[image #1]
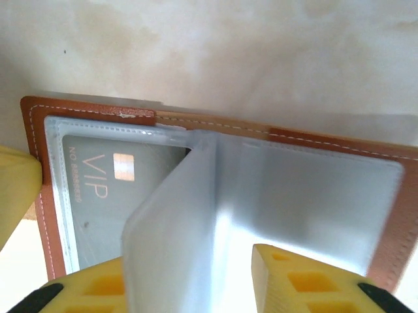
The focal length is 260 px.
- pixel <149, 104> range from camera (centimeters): 10.2
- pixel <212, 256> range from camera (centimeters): 11.5
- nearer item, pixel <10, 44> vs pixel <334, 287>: pixel <334, 287>
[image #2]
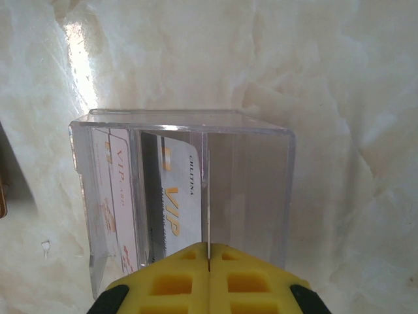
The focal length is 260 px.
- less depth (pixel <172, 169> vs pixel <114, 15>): pixel <172, 169>
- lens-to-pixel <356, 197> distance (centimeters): 15.8
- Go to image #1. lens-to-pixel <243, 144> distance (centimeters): 9.9
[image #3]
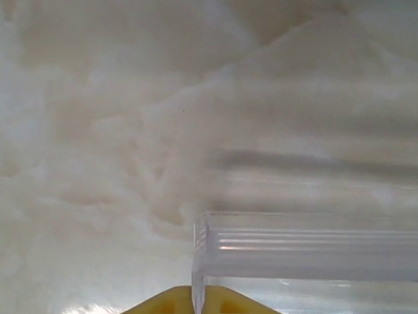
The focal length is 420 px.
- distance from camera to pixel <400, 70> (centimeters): 14.5
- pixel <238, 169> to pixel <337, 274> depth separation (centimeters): 2.4
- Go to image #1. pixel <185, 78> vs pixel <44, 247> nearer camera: pixel <185, 78>
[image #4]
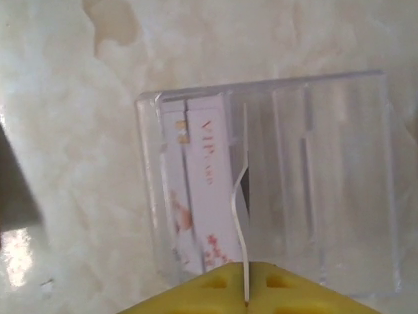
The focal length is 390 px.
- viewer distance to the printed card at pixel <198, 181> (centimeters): 19.4
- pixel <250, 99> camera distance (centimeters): 22.3
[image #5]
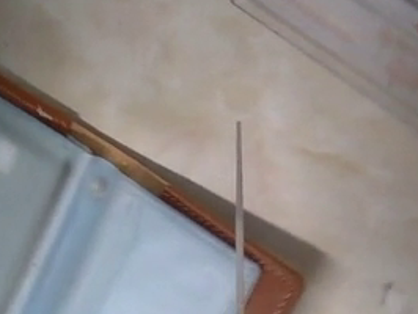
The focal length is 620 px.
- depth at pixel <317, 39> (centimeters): 19.4
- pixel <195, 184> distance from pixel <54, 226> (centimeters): 5.2
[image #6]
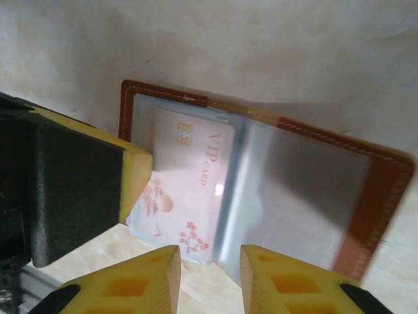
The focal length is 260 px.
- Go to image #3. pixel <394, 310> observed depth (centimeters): 14.6
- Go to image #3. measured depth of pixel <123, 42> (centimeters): 15.0
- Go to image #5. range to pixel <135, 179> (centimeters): 21.4
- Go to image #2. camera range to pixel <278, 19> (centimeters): 13.8
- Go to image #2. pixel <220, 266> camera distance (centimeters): 7.3
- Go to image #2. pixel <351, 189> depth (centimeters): 15.7
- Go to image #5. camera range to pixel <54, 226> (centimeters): 21.6
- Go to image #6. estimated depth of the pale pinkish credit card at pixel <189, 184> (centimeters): 15.1
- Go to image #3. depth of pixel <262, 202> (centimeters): 15.9
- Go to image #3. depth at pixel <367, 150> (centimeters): 15.2
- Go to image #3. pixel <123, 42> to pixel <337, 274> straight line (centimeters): 10.8
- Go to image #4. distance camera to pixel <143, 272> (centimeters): 23.8
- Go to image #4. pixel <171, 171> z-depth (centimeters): 20.4
